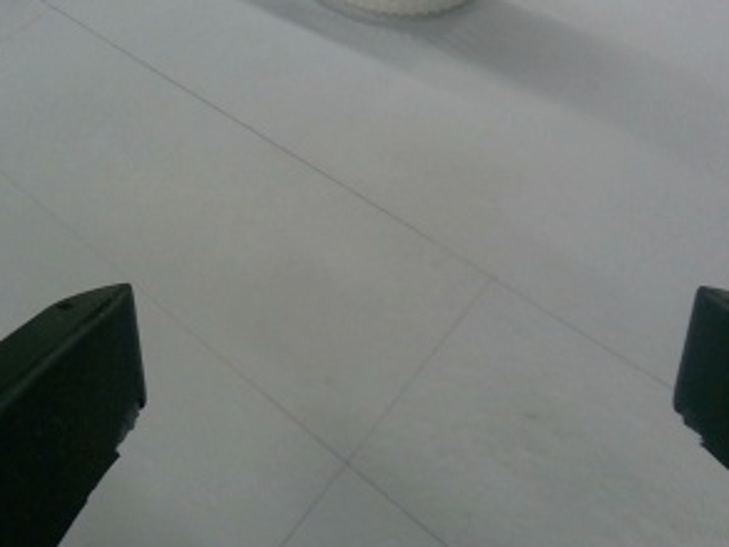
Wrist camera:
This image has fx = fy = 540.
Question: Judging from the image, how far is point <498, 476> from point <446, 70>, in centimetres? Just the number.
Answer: 19.6

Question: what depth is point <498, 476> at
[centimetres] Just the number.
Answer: 18.5

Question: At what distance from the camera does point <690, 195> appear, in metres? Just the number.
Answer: 0.235

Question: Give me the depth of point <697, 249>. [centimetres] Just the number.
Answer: 22.3

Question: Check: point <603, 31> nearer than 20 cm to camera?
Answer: No.

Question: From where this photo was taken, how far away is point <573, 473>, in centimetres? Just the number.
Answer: 18.4

